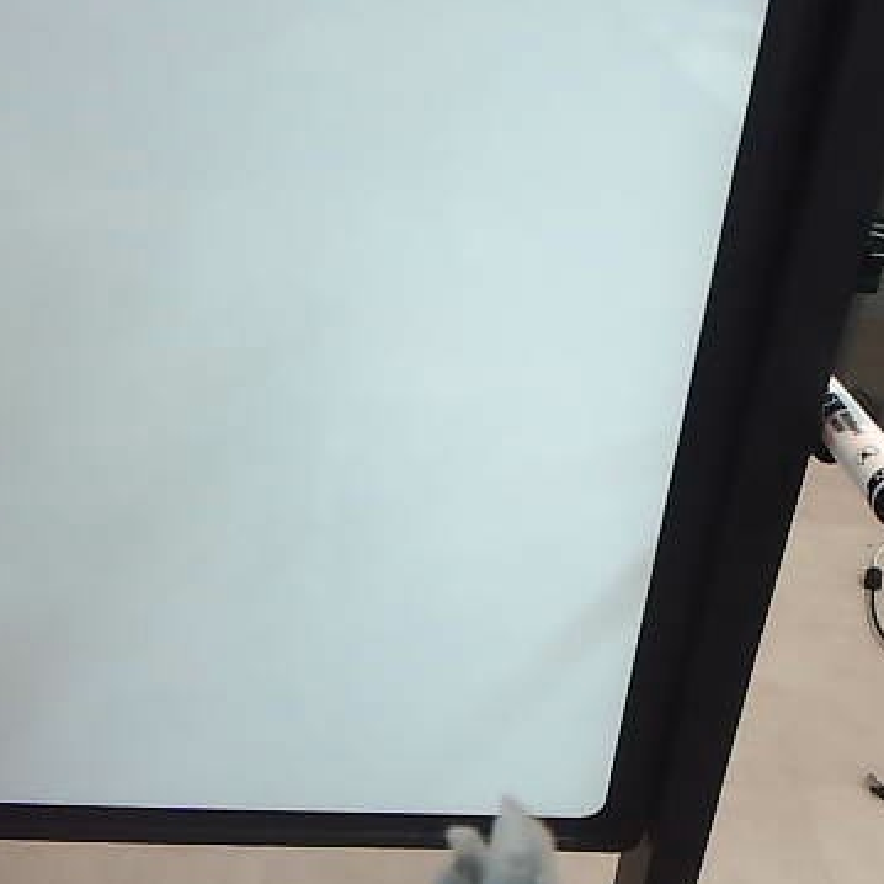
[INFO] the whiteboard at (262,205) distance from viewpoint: 29 centimeters
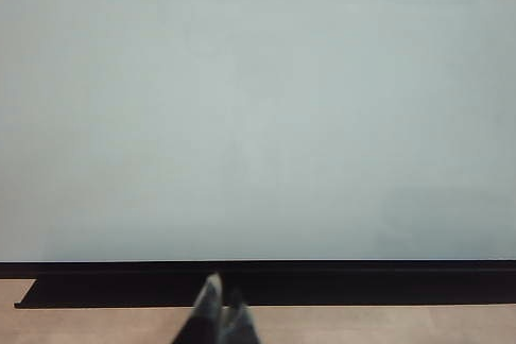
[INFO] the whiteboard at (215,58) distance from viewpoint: 49 centimeters
